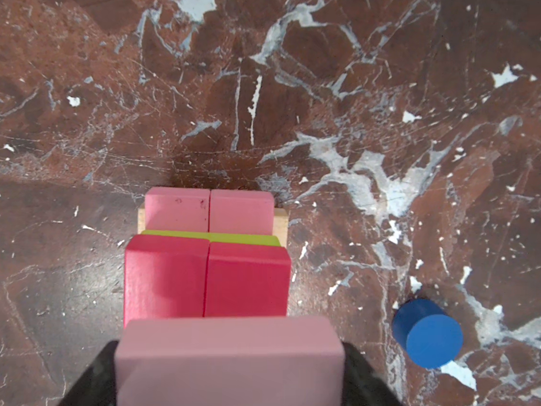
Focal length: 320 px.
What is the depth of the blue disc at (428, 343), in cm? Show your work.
Physical size ≈ 3.0 cm
Endpoints: (408, 354), (460, 327)
Apparent size = sqrt((460 - 408)^2 + (354 - 327)^2) = 59 px
Depth = focal length * physical size / apparent size = 320 * 3.0 / 59 = 16.3 cm
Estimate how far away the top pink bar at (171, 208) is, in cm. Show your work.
Physical size ≈ 2.9 cm
Endpoints: (144, 207), (209, 210)
Apparent size = sqrt((209 - 144)^2 + (210 - 207)^2) = 65 px
Depth = focal length * physical size / apparent size = 320 * 2.9 / 65 = 14.3 cm
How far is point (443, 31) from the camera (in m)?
0.16
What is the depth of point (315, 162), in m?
0.17
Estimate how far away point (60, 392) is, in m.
0.19
